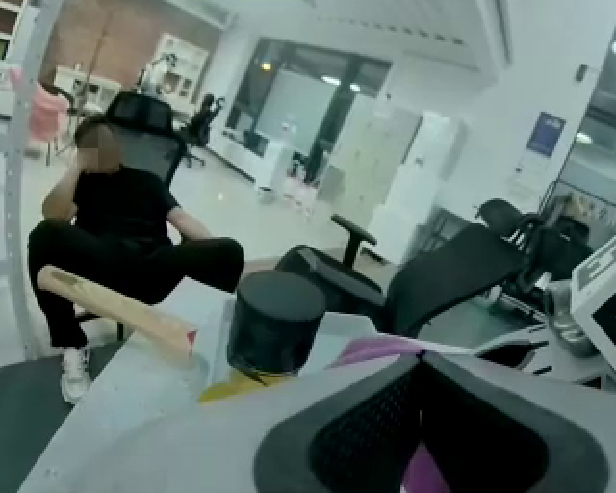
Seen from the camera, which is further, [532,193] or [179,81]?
[179,81]

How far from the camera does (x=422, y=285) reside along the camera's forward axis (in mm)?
1077

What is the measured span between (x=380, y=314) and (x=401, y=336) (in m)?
0.216

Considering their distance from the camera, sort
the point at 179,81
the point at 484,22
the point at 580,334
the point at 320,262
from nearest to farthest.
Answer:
the point at 580,334
the point at 320,262
the point at 484,22
the point at 179,81

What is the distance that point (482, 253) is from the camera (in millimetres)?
961

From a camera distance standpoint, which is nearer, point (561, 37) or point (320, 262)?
point (320, 262)

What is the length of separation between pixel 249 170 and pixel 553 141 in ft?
14.540

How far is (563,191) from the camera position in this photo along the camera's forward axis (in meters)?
2.149

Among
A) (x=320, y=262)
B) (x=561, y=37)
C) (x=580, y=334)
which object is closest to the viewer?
(x=580, y=334)

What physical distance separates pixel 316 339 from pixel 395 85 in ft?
12.006

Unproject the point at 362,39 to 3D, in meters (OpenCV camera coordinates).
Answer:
(0.590, -2.899, 3.479)

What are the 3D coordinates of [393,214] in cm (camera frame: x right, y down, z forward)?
(85.1, -31.7, 285.0)

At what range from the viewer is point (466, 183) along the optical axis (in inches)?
107.74

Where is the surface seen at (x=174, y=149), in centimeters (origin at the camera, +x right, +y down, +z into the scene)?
(-73.1, -49.0, 154.7)

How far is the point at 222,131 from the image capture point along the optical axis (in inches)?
213.24

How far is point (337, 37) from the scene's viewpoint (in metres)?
3.762

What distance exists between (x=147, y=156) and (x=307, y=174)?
317.1 cm

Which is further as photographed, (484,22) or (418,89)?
(418,89)

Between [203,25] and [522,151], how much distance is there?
5.821 m

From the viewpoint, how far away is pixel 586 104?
1.816 meters

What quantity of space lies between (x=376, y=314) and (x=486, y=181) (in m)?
2.321

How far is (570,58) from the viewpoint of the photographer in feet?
5.990

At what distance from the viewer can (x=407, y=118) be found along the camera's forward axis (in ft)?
9.058
